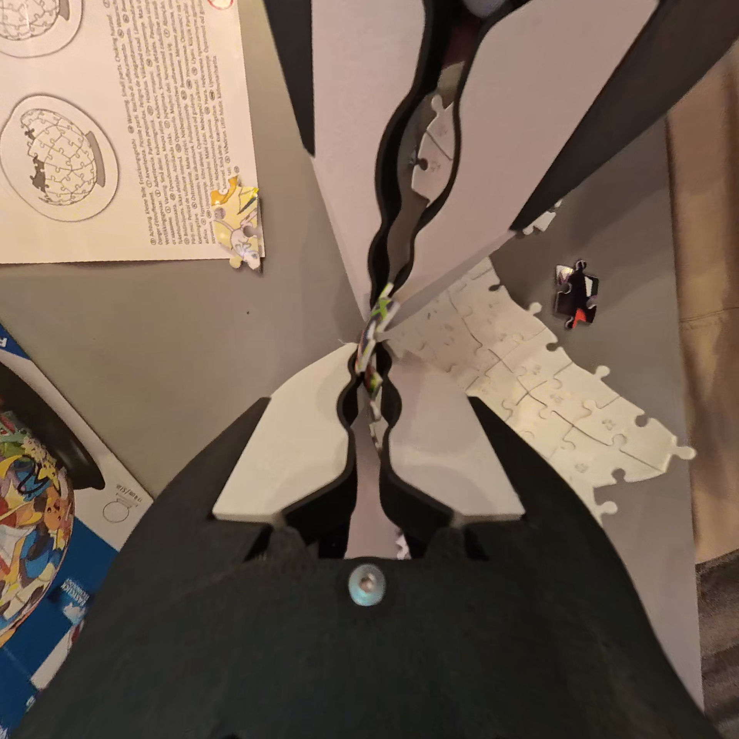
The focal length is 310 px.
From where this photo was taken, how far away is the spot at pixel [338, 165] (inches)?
3.3
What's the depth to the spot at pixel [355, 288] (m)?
0.117
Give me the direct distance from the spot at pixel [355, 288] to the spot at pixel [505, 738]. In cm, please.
11.2
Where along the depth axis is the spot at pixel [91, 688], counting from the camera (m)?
0.039
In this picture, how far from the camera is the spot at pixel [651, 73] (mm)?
55
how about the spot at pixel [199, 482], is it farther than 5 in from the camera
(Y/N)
N
